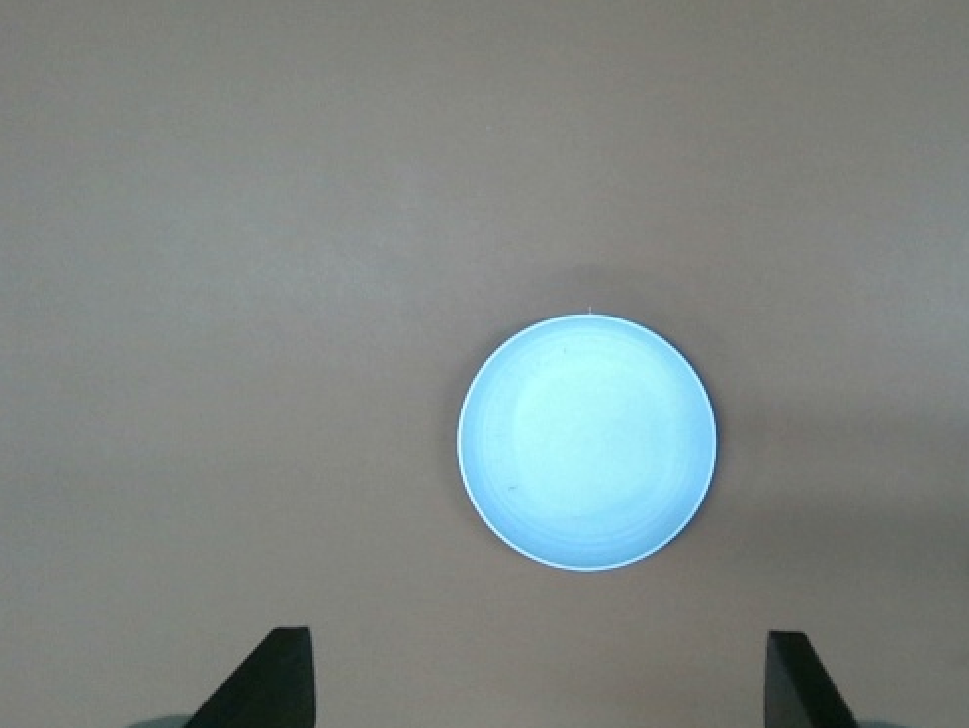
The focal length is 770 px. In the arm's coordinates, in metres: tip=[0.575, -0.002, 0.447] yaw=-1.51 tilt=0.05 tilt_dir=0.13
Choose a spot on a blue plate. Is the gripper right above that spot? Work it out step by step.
Blue plate: at (588, 432)
Spot straight below the gripper: (578, 446)
Error right in the image ≈ 0.009 m
Error up in the image ≈ 0.010 m
Image right, in the arm's axes = (cos(yaw), sin(yaw)) = (cos(-1.51), sin(-1.51)) = (0.061, -0.998)
Image up, in the arm's axes = (-sin(yaw), cos(yaw)) = (0.998, 0.061)
Move = error right × image right + error up × image up = 0.009 × (0.061, -0.998) + 0.010 × (0.998, 0.061) = (0.011, -0.008) m
New position = tip + move = (0.575, -0.002) + (0.011, -0.008) = (0.586, -0.010) m
Distance to move = √(0.011² + (-0.008)²) = 0.014 m
Lined up (within 0.02 m)? 0.014 < 0.02, so yes
